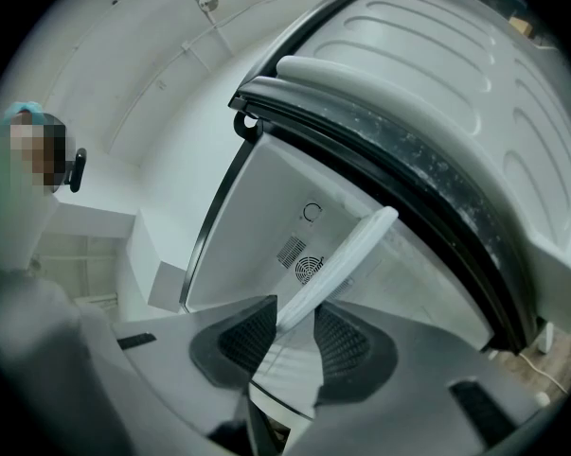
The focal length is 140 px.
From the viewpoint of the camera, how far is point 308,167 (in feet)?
0.446

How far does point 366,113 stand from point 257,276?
43.5 cm

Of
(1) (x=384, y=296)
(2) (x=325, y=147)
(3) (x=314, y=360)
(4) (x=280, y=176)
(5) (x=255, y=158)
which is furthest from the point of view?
(3) (x=314, y=360)

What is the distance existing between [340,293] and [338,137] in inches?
14.24

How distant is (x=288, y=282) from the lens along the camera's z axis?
0.379 metres

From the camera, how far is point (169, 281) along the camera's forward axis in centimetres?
64.4

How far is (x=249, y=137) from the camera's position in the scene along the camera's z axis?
15.5 centimetres

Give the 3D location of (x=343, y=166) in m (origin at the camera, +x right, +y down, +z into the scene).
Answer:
(0.050, -0.054, 0.114)

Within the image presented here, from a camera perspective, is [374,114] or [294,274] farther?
[294,274]

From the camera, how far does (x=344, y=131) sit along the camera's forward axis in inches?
2.77

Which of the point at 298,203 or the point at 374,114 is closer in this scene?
the point at 374,114

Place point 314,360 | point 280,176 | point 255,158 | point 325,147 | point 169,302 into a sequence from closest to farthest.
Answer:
point 325,147, point 255,158, point 280,176, point 314,360, point 169,302

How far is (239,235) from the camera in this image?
0.244 m

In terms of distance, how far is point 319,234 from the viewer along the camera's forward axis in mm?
336

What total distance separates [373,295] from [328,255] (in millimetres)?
159

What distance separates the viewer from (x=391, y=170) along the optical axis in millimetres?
66

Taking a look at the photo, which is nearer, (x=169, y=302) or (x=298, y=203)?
(x=298, y=203)

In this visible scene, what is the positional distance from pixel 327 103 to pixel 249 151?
0.114 m

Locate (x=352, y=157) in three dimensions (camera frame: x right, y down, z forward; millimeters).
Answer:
(42, -45, 79)

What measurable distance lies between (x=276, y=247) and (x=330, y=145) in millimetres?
320

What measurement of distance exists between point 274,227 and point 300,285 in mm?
172

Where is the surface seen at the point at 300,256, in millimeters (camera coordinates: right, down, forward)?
(38, 74, 358)

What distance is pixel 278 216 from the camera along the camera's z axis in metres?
0.311
